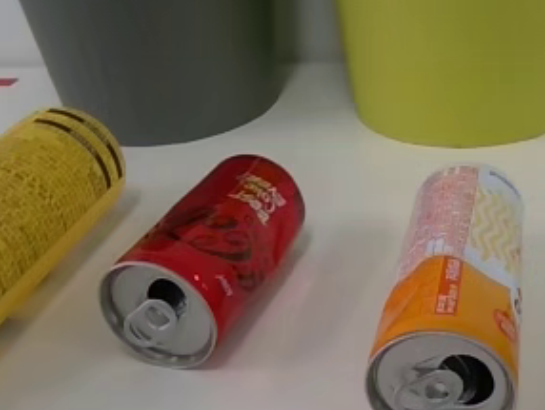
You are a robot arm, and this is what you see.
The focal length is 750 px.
Could you tell me how long the red can at 210,256 is in the real world in mm? A rough figure will do. Digits only.
111
Grasp planning: width of the red can at 210,256 in mm? A rough figure will do. Digits only.
52
Between the pink-and-orange can at 452,307 and the red can at 210,256, which is at greater depth?
red can
